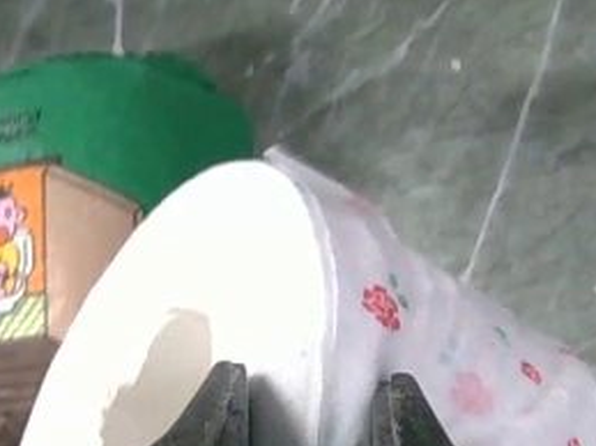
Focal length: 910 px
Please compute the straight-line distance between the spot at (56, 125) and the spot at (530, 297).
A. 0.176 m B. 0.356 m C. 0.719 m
A
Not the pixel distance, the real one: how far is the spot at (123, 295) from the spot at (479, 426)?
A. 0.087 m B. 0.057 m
A
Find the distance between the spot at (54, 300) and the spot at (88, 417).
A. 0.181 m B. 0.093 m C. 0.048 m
B
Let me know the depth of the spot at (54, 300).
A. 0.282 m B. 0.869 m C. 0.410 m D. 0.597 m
A
